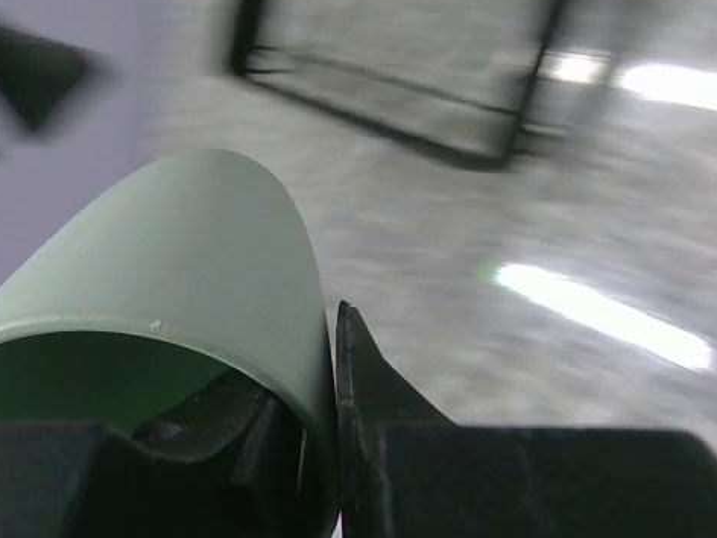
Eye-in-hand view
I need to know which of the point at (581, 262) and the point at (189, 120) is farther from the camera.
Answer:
The point at (189, 120) is more distant.
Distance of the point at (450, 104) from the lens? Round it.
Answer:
I'd estimate 43 centimetres.
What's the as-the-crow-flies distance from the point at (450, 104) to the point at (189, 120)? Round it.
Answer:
Estimated: 38 centimetres.
